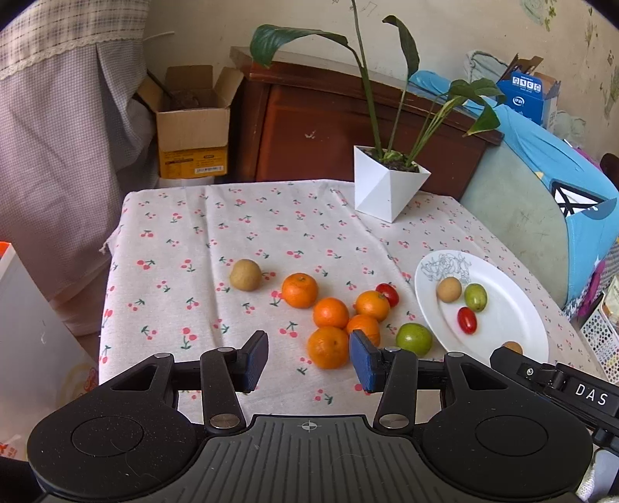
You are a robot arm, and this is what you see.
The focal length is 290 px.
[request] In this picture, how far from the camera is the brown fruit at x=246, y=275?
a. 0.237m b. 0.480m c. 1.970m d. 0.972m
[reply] a.
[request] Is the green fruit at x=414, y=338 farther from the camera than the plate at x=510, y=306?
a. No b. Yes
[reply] a.
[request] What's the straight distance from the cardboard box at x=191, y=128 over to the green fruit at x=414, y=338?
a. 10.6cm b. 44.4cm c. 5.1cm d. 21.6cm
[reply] b.
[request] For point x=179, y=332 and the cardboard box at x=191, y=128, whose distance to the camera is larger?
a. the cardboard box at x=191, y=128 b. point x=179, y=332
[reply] a.
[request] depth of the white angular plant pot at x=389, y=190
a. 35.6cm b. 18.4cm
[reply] a.
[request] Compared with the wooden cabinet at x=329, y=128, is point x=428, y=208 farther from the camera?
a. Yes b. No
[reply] a.
